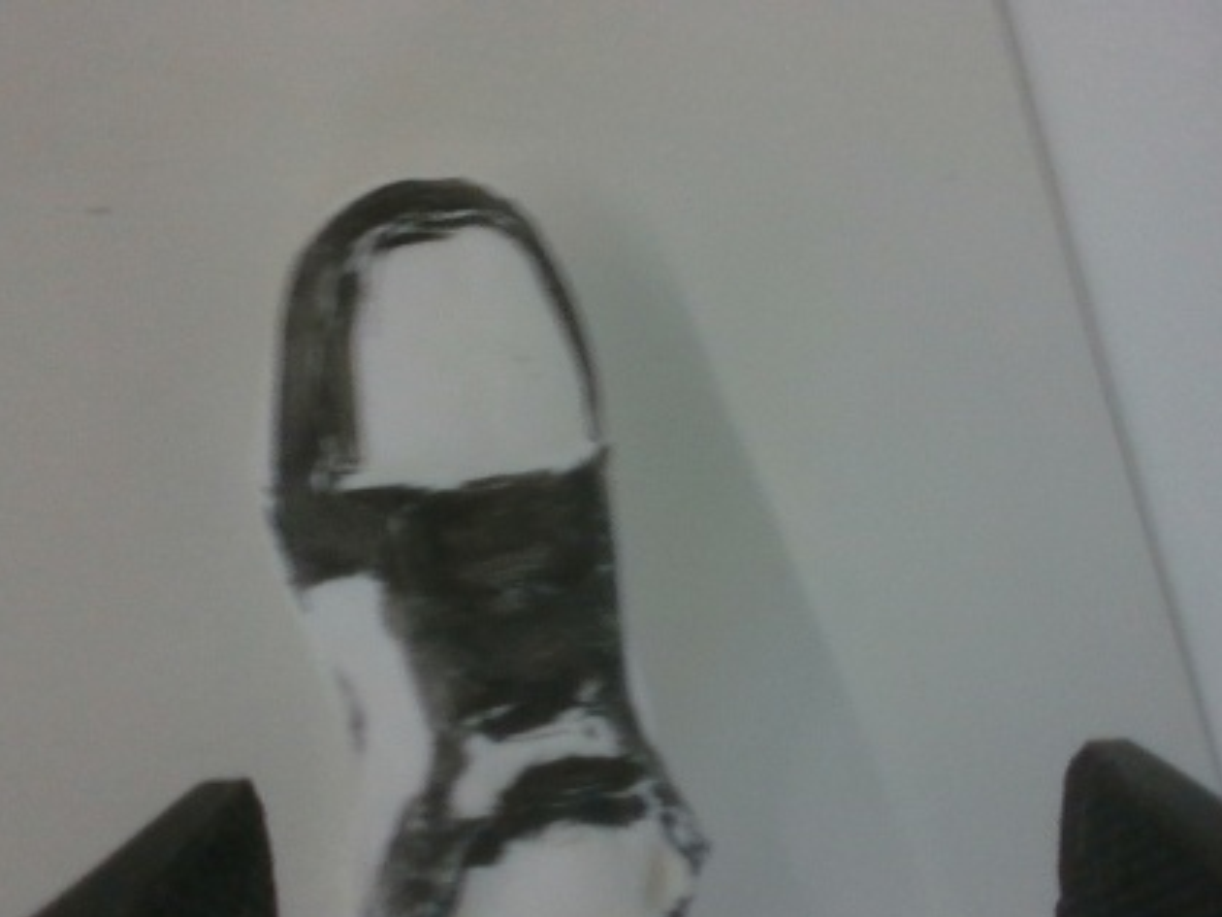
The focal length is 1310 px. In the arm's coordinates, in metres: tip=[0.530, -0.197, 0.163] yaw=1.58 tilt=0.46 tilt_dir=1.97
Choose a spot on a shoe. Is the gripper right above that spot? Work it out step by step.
Shoe: pixel (478, 641)
Going straight down, the gripper lands at: (452, 634)
Gap right in the picture ≈ 0.004 m
Gap up in the picture ≈ -0.002 m
Picture right, in the arm's axes = (cos(yaw), sin(yaw)) = (cos(1.58), sin(1.58)) = (-0.009, 1.000)
Picture up, in the arm's axes = (-sin(yaw), cos(yaw)) = (-1.000, -0.009)
Move = gap right × picture right + gap up × picture up = 0.004 × (-0.009, 1.000) + (-0.002) × (-1.000, -0.009) = (0.002, 0.004) m
Target = tip + move = (0.530, -0.197) + (0.002, 0.004) = (0.532, -0.193) m
Distance to move = √(0.002² + 0.004²) = 0.004 m
Lined up (within 0.02 m)? 0.004 < 0.02, so yes
